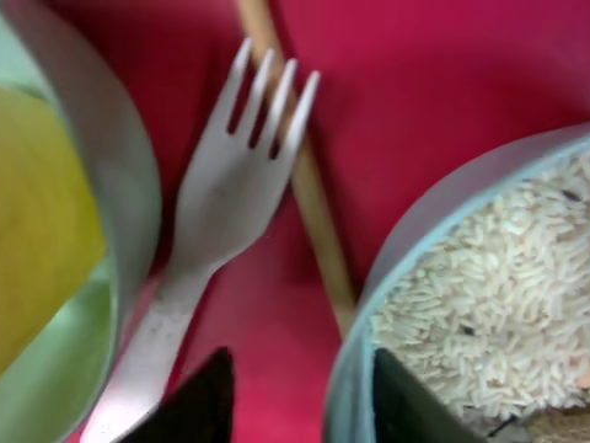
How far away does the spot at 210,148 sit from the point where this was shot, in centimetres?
10.1 centimetres.
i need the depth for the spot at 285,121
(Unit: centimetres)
9.8 centimetres.
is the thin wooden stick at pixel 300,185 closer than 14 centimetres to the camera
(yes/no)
Yes.
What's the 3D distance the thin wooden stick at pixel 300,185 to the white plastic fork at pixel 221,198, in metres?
0.021 metres.
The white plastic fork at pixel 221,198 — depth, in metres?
0.104 metres.
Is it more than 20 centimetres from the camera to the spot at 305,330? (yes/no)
No.
